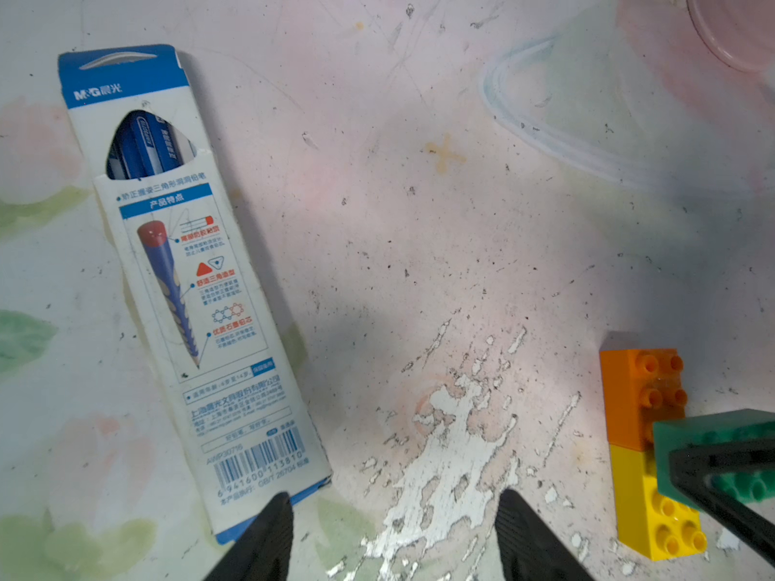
Sliding the camera sideways to centre the yellow lego brick located at column 659, row 525, which way should it move, left or right? Answer: Right.
To blur out the orange brick located at column 643, row 394 for privacy, which half of the image should I blur, left or right? Answer: Right.
Would cropping away the right half of the photo leave the pink cup in it? Answer: No.
Which of the yellow lego brick located at column 659, row 525 or the pink cup has the larger y coordinate if y increases upward in the image? Answer: The pink cup.
